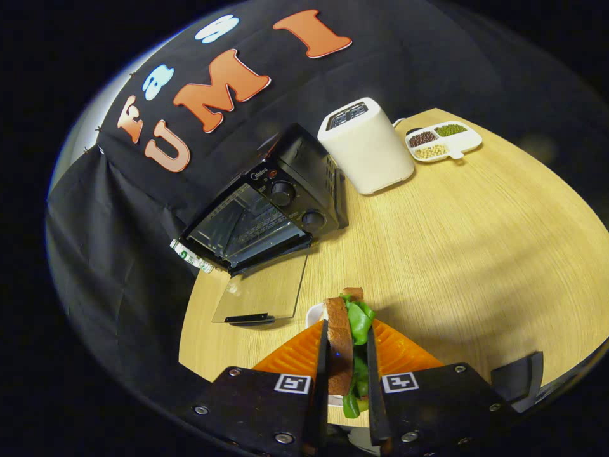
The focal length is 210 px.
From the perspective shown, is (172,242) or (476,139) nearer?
(476,139)

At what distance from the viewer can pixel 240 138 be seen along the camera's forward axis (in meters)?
0.685

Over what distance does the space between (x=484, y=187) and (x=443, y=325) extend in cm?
22.8

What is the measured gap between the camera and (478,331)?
0.127 meters

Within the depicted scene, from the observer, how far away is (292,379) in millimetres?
63

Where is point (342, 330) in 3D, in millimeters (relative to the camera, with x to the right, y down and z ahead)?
(21, 72, 112)

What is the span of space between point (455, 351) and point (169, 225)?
4.494 ft

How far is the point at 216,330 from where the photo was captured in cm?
45.7

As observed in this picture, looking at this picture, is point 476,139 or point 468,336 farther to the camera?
point 476,139

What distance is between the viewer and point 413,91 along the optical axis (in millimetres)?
436

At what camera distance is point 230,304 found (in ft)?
1.519

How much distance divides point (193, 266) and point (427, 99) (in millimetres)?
1477

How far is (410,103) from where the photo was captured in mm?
474

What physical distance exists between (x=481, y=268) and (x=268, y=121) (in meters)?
0.731

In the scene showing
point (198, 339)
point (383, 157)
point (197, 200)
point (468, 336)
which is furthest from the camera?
point (197, 200)

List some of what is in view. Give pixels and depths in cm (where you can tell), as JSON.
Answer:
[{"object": "wooden table", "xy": [471, 254], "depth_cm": 18.1}, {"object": "black toaster oven", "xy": [269, 206]}, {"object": "white two-slot toaster", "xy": [367, 146], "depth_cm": 27.4}, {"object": "small white cup", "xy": [314, 314]}]

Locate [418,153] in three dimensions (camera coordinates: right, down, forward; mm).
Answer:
(209, -169, 331)

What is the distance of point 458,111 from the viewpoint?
43.3cm
